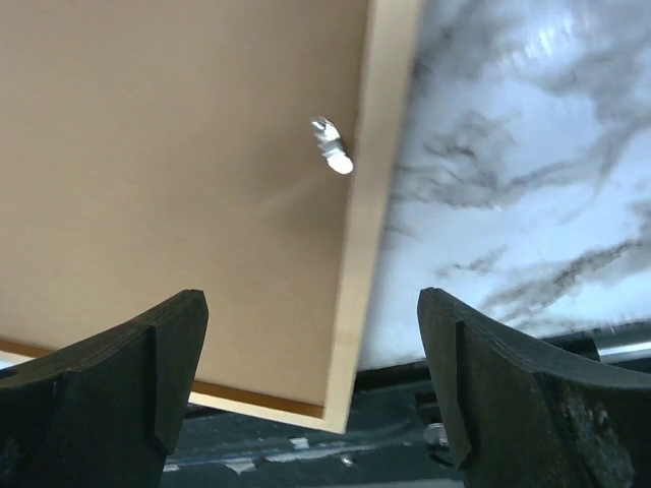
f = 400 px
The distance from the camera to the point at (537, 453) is 6.9 cm.
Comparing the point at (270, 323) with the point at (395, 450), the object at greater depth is the point at (395, 450).
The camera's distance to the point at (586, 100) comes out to 14.2 cm.
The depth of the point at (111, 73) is 16.0 cm.
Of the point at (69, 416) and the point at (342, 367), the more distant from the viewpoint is the point at (342, 367).
